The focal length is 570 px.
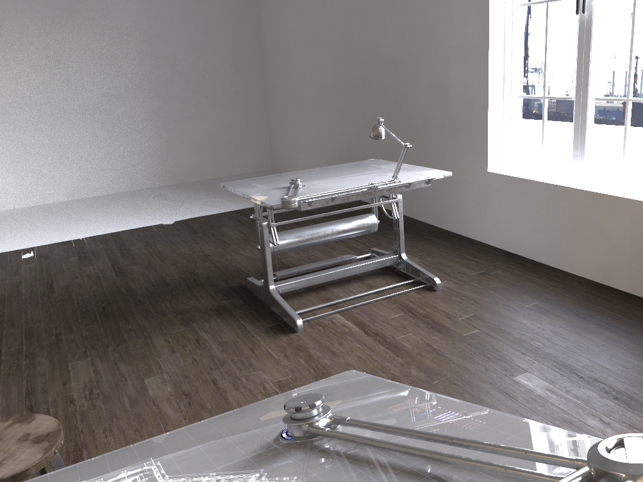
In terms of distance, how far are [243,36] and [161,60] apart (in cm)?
120

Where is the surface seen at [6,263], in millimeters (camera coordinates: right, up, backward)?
(-2761, -192, -4991)

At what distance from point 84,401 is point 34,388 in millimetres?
346

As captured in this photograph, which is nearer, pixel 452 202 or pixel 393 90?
pixel 452 202

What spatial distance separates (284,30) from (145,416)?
5.77 metres

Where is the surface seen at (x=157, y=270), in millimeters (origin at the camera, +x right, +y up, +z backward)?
(-1311, -231, -4555)

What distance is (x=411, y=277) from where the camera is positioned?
4.05 metres

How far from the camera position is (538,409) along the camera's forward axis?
8.25 feet

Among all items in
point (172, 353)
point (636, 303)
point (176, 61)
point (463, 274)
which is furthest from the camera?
point (176, 61)

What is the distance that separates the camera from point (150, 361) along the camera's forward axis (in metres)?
3.15

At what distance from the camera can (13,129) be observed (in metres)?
6.84

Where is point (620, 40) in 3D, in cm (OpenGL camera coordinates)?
(381, 255, -711)

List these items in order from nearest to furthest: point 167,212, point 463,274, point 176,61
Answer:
point 463,274 < point 167,212 < point 176,61

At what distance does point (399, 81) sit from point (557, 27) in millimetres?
3994

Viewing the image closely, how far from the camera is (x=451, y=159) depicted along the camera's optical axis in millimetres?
4816

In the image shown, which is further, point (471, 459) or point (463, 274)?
point (463, 274)

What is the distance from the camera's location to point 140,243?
5294mm

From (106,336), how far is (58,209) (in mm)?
3969

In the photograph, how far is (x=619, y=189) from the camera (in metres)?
3.64

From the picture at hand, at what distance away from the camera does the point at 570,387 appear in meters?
2.65

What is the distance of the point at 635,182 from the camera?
11.6 feet

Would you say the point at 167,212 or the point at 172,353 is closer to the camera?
the point at 172,353

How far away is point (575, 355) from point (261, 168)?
20.3ft
